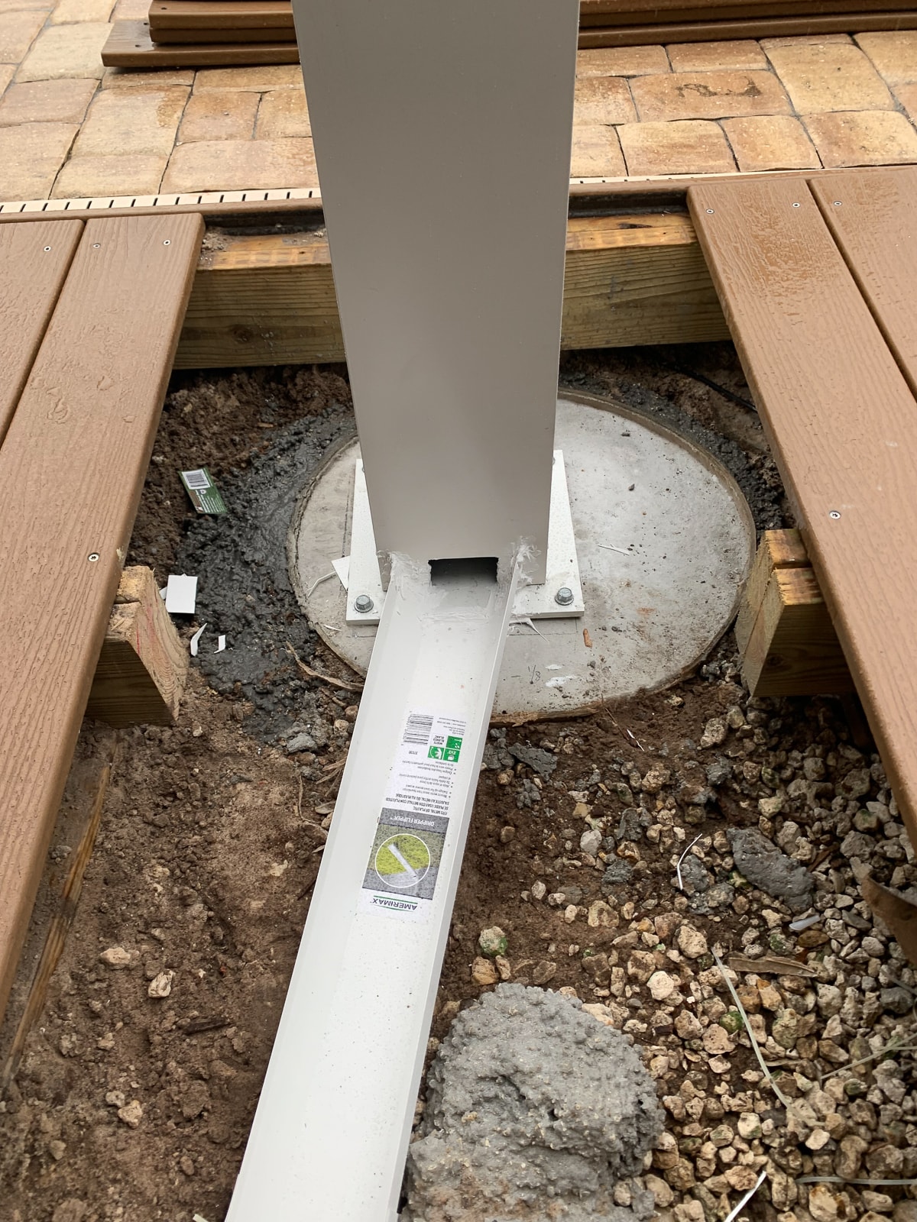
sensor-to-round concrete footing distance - 1.47m
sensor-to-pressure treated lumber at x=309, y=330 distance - 1.59m
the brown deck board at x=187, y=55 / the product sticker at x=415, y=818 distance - 1.10m
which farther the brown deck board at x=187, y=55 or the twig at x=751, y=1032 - the brown deck board
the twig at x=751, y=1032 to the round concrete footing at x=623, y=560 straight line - 0.52m
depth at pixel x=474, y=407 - 1.16m
